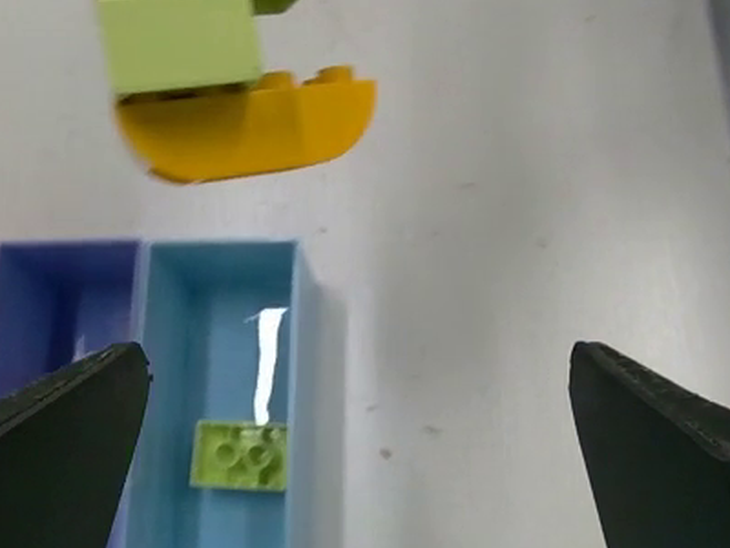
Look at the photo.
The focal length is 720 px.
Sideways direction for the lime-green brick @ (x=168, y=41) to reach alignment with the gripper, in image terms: right.
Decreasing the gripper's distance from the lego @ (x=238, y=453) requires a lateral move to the left.
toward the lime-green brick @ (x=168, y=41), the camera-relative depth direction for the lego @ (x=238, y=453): closer
